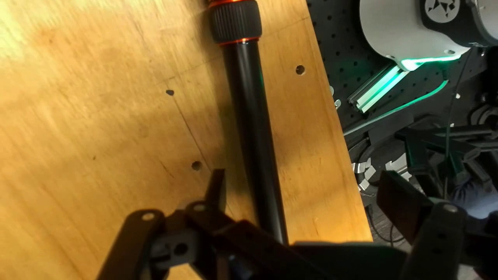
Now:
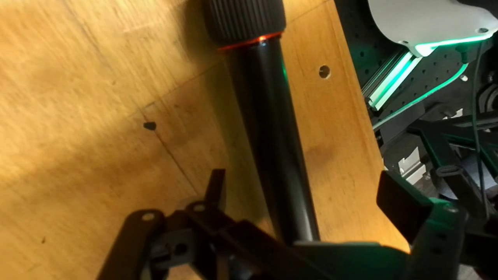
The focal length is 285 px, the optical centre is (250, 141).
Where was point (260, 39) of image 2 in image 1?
[243, 40]
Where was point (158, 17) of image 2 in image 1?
[183, 21]
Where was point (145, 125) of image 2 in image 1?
[167, 91]
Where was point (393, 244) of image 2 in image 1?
[353, 218]
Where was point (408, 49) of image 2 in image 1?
[396, 63]
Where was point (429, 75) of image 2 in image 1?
[418, 88]
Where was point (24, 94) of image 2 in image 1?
[96, 62]
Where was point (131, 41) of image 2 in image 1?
[164, 35]
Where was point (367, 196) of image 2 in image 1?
[331, 173]
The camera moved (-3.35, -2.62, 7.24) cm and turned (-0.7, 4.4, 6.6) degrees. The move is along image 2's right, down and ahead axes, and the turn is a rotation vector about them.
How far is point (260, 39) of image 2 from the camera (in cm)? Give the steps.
In image 1: (243, 40)
Lens distortion: small
Corrected for the turn = (243, 40) rotated by (0.7, -4.4, -6.6) degrees = (209, 38)
Shift in x = 209 − 260 = -51 px
Pixels from centre = 209 − 250 = -41 px
Depth = (focal length × move right − pixels from centre × move ahead) / shift = (285 × (-3.35) − (-41) × 7.24) / (-51) = (-954.75 − (-296.84)) / (-51) = -657.91 / (-51) = 12.9 cm
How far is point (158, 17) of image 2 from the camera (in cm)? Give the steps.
In image 1: (183, 21)
Lens distortion: small
Corrected for the turn = (183, 21) rotated by (0.7, -4.4, -6.6) degrees = (145, 24)
Shift in x = 145 − 158 = -13 px
Pixels from centre = 145 − 250 = -105 px
Depth = (focal length × move right − pixels from centre × move ahead) / shift = (285 × (-3.35) − (-105) × 7.24) / (-13) = (-954.75 − (-760.2)) / (-13) = -194.55 / (-13) = 15.0 cm
